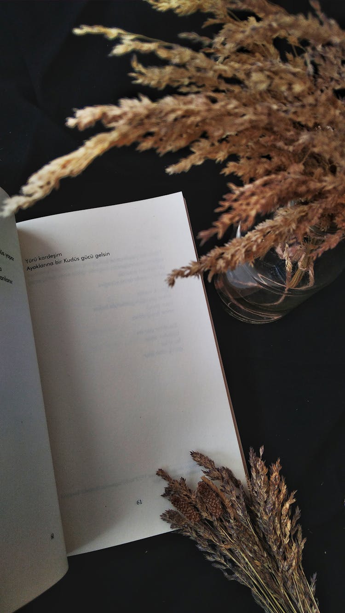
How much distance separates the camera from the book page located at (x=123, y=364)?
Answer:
That's 384 millimeters.
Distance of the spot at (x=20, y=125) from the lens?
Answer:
About 393 millimeters from the camera.
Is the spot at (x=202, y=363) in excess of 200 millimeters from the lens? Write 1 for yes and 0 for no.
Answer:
1
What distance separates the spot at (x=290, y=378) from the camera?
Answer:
It's roughly 398 millimeters from the lens.
